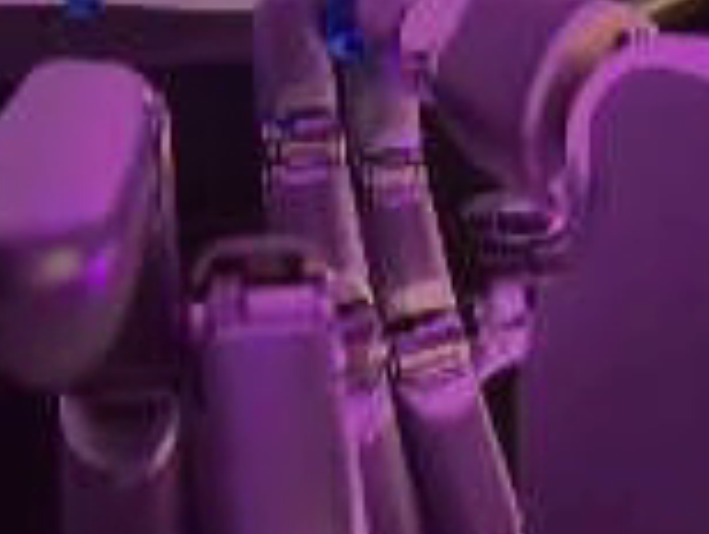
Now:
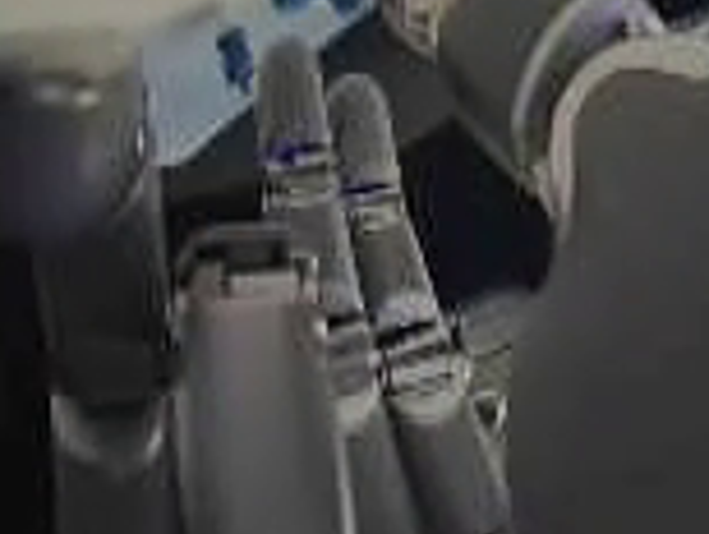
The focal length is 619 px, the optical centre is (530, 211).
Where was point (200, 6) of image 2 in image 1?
out of view
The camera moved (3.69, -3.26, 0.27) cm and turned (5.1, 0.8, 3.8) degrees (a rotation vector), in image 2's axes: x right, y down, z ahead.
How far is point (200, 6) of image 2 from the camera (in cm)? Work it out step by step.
Same point in image 1: out of view, so can't triangulate
Depth ≈ 22.1 cm
